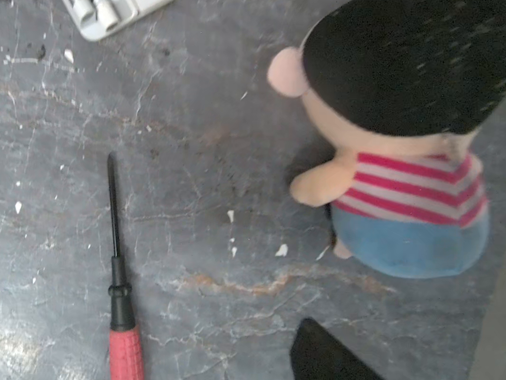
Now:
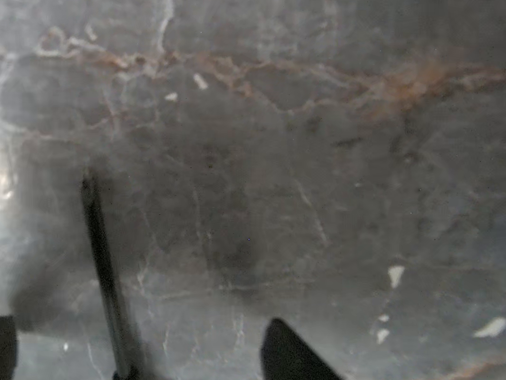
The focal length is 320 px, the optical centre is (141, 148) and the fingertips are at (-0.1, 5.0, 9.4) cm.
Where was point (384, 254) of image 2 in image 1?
[224, 203]
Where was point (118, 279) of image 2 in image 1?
[117, 207]
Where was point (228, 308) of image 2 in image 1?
[163, 227]
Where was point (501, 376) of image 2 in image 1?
[298, 285]
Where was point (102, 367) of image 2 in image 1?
[105, 262]
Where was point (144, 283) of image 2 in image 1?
[127, 210]
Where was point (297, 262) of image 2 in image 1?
[189, 204]
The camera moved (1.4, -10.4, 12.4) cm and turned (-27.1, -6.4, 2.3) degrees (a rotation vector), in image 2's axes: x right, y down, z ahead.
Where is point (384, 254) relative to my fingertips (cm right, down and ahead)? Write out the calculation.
Match in image 1: (224, 203)
Lens distortion: small
Without the rotation = (224, 203) rotated by (27.1, 6.4, -2.3) degrees = (267, 43)
Disparity in y = 43 - 254 = -211 px
Pixels from centre = 43 - 148 = -105 px
Depth = (focal length * move down - pixels from centre * move ahead) / disparity = (320 * (-10.4) - (-105) * 12.4) / (-211) = (-3328 - (-1302)) / (-211) = -2026 / (-211) = 9.6 cm
Right of the camera: about 7.4 cm
Down from the camera: about 3.0 cm
Offset = (right, down, depth) - fingertips = (7.4, 3.0, 9.6) - (-0.1, 5.0, 9.4) = (7.5, -2.0, 0.2) cm
Between the fingers? no
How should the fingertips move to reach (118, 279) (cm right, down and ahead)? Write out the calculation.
Match in image 1: (117, 207)
Lens distortion: small
Without the rotation = (117, 207) rotated by (27.1, 6.4, -2.3) degrees = (153, 52)
Disparity in y = 52 - 279 = -227 px
Pixels from centre = 52 - 148 = -96 px
Depth = (focal length * move down - pixels from centre * move ahead) / disparity = (320 * (-10.4) - (-96) * 12.4) / (-227) = (-3328 - (-1190.4)) / (-227) = -2137.6 / (-227) = 9.4 cm
Right of the camera: about -0.7 cm
Down from the camera: about 3.6 cm
Offset = (right, down, depth) - fingertips = (-0.7, 3.6, 9.4) - (-0.1, 5.0, 9.4) = (-0.6, -1.4, 0.0) cm
Between the fingers? maybe
